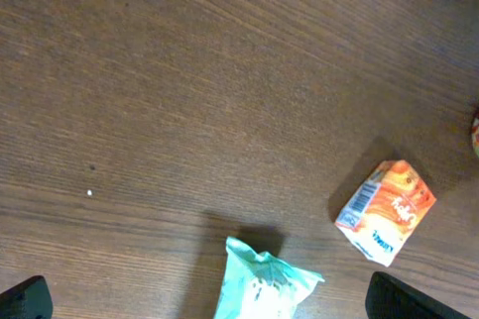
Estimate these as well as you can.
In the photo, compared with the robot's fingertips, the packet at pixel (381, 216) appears higher.
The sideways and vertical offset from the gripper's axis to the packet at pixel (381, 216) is 137 millimeters to the right and 67 millimeters down.
